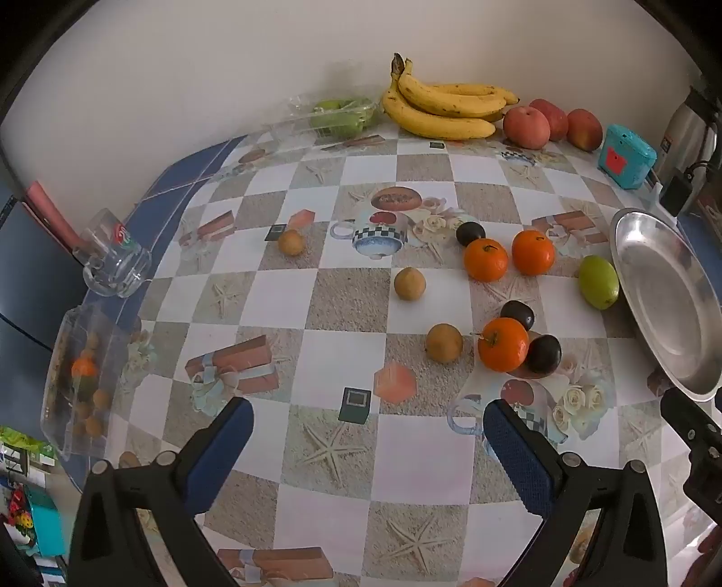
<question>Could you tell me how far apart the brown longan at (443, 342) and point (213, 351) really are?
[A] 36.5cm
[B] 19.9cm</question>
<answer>B</answer>
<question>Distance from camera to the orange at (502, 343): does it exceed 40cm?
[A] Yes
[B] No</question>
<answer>B</answer>
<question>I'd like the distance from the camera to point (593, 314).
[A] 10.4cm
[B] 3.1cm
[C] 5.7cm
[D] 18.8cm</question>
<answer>D</answer>
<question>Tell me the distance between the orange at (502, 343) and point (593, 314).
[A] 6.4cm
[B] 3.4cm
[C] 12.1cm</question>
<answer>C</answer>
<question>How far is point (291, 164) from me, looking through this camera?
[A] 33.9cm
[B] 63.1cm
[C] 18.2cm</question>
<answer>A</answer>
